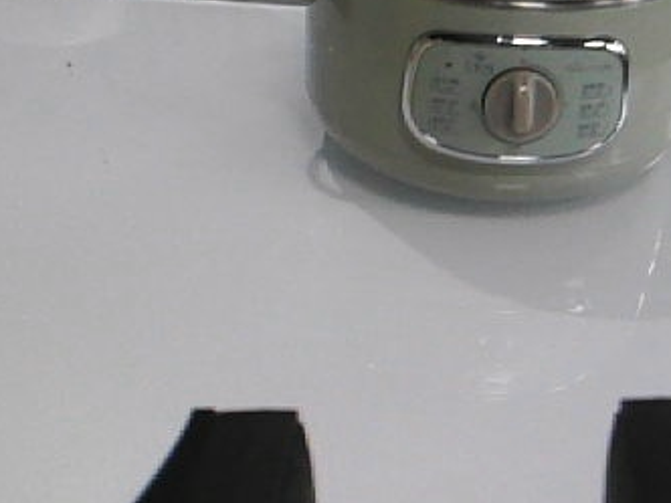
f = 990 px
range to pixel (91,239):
22.0in
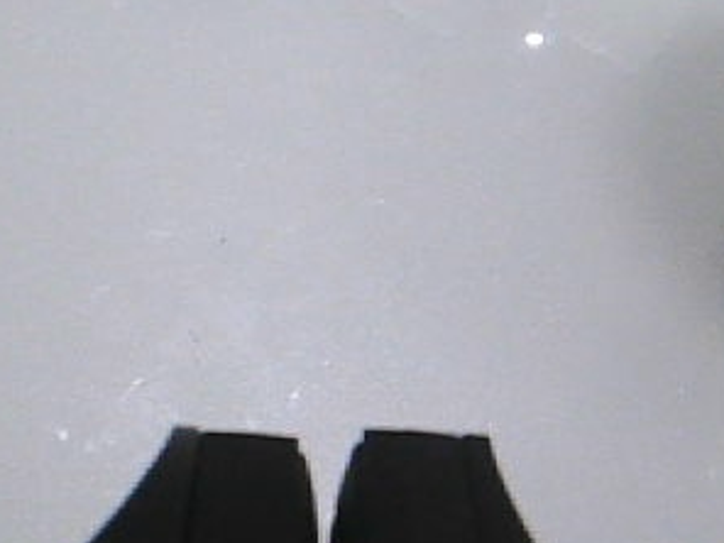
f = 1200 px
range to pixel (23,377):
15.2in
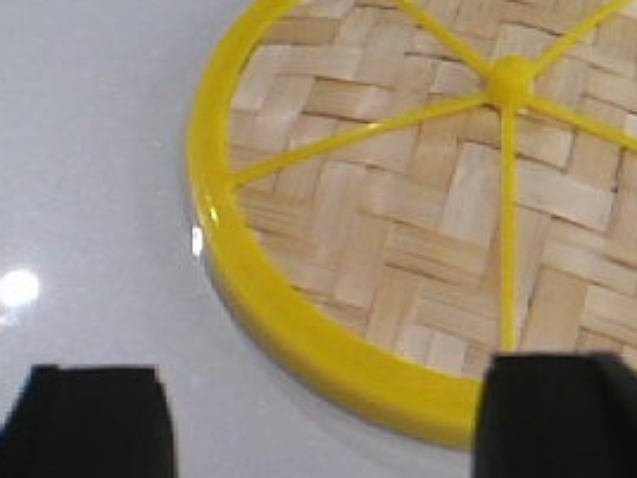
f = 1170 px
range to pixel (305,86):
16.0in
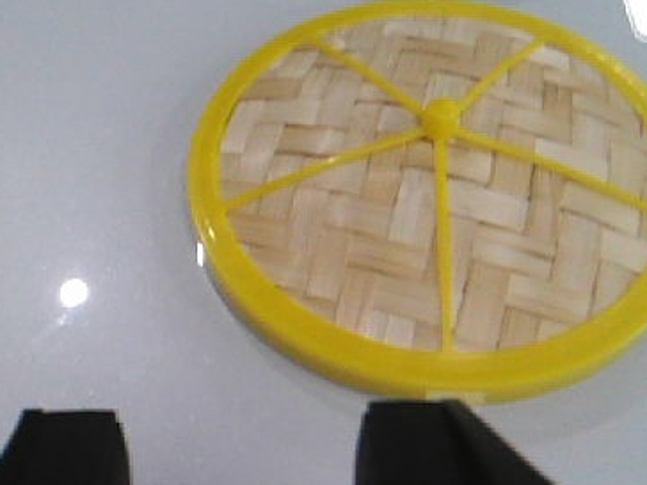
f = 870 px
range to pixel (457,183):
14.4in
